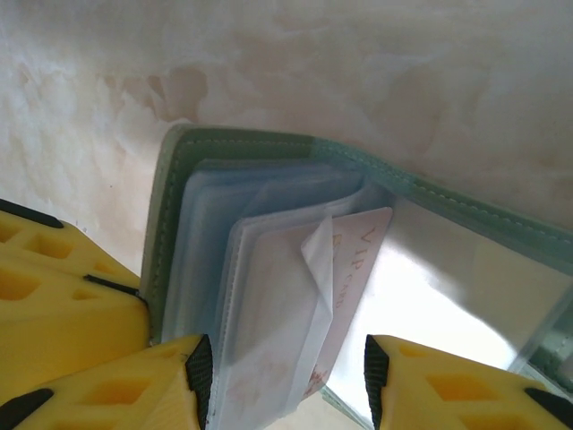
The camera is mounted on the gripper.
Estimate the distance from the camera to the pale inner pockets at 207,225. Tell me briefly. The pale inner pockets at 207,225 sit about 7.6cm away.
Estimate the distance from the camera to the surface at 322,256. Tell me briefly. The surface at 322,256 sits about 9.9cm away.
Estimate the distance from the camera to the surface at 75,132. Tell me briefly. The surface at 75,132 sits about 21.6cm away.
Estimate the distance from the camera to the surface at 46,279. Tell me briefly. The surface at 46,279 sits about 7.5cm away.
Estimate the distance from the camera to the surface at 101,202. Tell me briefly. The surface at 101,202 sits about 21.7cm away.
Estimate the distance from the camera to the surface at 318,259. Tell me briefly. The surface at 318,259 sits about 9.8cm away.
